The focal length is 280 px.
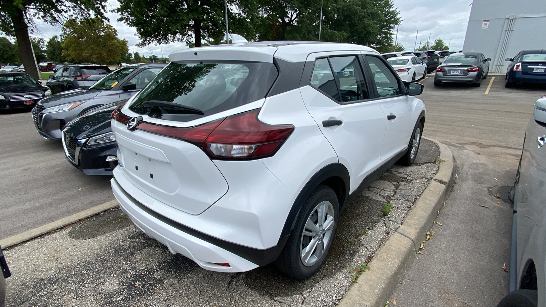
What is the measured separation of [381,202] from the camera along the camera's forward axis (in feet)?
11.0

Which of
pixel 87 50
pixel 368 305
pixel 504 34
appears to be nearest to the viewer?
pixel 368 305

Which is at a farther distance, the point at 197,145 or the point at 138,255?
the point at 138,255

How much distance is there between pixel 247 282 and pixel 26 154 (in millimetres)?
5621

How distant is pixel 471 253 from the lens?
2604 millimetres

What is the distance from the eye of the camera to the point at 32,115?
5.82 metres

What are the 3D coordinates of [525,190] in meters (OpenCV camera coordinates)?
(1.93, 0.28, 2.16)

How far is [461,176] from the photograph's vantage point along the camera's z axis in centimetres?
431

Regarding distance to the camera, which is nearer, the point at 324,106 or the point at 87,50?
the point at 324,106

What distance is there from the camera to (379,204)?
3.31 m

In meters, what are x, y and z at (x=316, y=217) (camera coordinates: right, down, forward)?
(0.33, 0.48, 2.14)

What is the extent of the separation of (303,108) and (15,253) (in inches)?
113

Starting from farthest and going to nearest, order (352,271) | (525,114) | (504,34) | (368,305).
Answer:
(504,34) > (525,114) > (352,271) > (368,305)

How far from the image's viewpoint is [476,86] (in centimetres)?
1417

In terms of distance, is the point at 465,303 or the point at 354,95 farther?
the point at 354,95

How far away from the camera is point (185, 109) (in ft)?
5.90

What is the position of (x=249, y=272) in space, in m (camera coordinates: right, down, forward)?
(-0.19, 0.97, 2.32)

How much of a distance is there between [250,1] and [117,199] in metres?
20.6

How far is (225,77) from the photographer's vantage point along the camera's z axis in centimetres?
191

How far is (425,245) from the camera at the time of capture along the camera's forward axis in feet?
8.98

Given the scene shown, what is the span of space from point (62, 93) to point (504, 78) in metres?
20.6

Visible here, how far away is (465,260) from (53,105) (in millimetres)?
6946

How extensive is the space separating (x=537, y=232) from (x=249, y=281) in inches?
72.6
